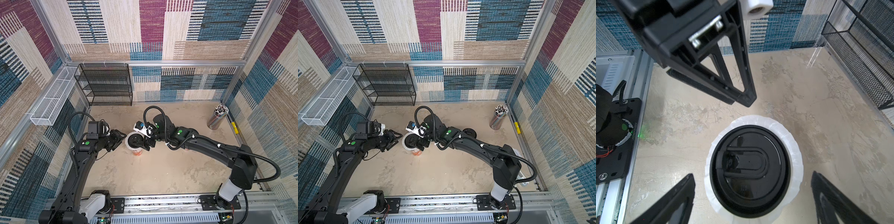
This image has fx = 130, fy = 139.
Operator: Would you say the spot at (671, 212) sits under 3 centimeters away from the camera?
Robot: no
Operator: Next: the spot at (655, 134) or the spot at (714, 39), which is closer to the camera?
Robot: the spot at (714, 39)
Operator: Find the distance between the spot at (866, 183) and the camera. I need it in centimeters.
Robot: approx. 29.0 centimeters
